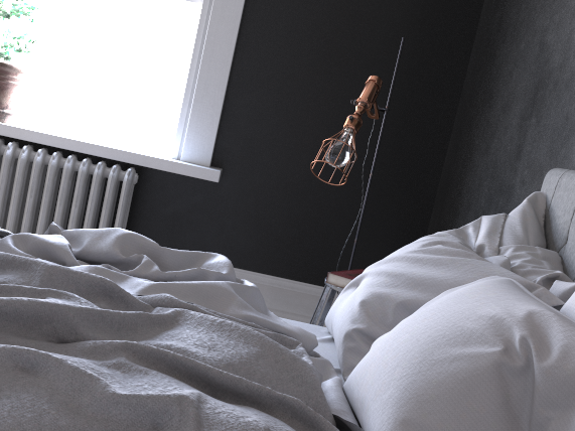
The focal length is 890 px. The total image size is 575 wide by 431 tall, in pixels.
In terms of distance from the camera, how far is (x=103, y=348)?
1892 millimetres

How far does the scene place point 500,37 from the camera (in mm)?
4839

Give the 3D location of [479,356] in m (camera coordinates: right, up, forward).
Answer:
(0.37, -0.27, 1.74)

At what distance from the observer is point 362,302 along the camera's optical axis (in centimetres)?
257

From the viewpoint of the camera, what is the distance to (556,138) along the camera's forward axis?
11.8 ft

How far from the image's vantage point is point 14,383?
5.27ft

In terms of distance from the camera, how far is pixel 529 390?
1.70 m

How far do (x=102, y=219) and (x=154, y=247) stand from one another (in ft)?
8.14

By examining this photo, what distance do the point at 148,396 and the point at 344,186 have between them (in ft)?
13.1

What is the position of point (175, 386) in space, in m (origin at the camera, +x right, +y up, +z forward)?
(-0.22, -0.34, 1.74)

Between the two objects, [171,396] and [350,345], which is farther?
[350,345]

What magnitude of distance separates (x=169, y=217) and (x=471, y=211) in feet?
6.19

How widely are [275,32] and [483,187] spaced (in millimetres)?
1685

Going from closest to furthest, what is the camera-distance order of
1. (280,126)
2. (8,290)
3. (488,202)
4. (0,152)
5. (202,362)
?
1. (202,362)
2. (8,290)
3. (488,202)
4. (0,152)
5. (280,126)

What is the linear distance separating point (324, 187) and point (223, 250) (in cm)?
74

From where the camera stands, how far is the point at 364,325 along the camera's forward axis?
2503mm

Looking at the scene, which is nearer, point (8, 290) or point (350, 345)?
point (8, 290)

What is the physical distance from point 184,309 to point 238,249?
3298 millimetres

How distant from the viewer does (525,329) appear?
1723 mm

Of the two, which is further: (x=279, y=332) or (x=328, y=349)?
(x=328, y=349)

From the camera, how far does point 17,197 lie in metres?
5.07

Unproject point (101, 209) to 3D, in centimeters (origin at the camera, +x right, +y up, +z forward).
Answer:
(-115, 3, 547)

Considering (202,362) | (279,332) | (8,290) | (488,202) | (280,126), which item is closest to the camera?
(202,362)
